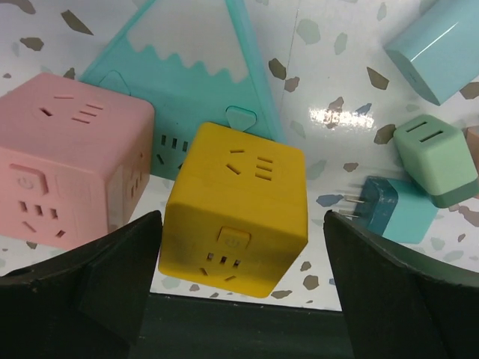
For the yellow cube near (236, 209), the width is 6 centimetres.
The pink cube near (71, 164) appears at a camera distance of 11 centimetres.
Seen from the camera, the dark teal plug near (393, 209) lies at a depth of 19 centimetres.
The estimated distance from the dark teal plug near (393, 209) to the yellow cube near (236, 209) is 13 centimetres.
In real life, the yellow cube near (236, 209) is about 8 centimetres long.
